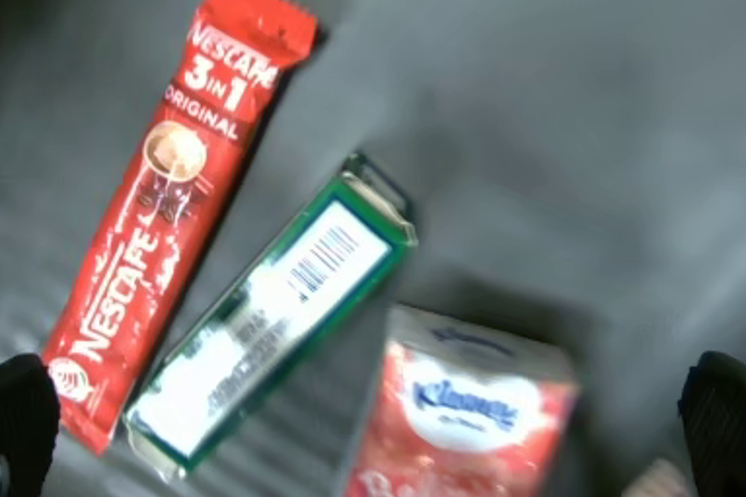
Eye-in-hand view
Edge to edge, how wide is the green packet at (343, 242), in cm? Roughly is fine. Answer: 3
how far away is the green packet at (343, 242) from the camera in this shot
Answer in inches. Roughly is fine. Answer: 6
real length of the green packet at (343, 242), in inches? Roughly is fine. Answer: 4
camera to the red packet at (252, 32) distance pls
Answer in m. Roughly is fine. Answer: 0.17
